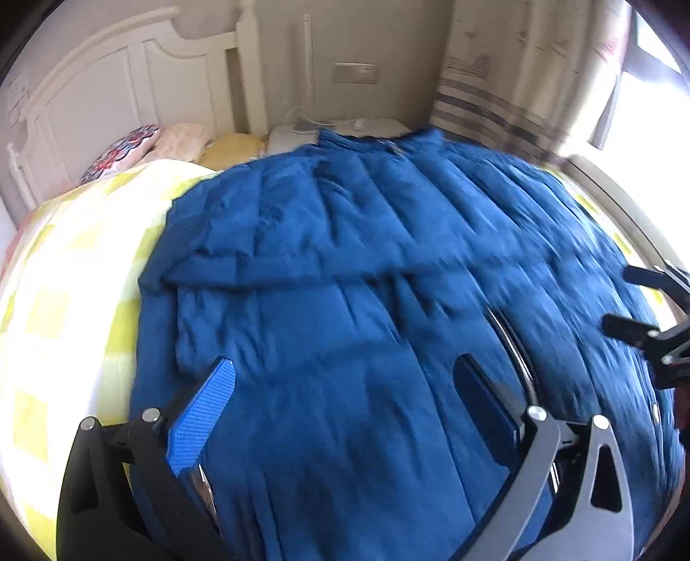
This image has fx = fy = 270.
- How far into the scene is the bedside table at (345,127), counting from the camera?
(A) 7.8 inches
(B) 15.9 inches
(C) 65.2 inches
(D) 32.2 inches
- D
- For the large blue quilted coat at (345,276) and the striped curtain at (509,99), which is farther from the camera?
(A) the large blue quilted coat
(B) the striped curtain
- B
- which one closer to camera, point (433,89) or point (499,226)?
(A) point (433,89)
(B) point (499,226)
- B
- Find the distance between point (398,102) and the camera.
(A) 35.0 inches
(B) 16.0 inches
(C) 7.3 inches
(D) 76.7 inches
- A
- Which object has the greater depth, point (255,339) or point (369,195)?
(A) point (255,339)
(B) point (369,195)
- B
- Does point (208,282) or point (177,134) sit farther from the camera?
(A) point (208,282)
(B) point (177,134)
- B
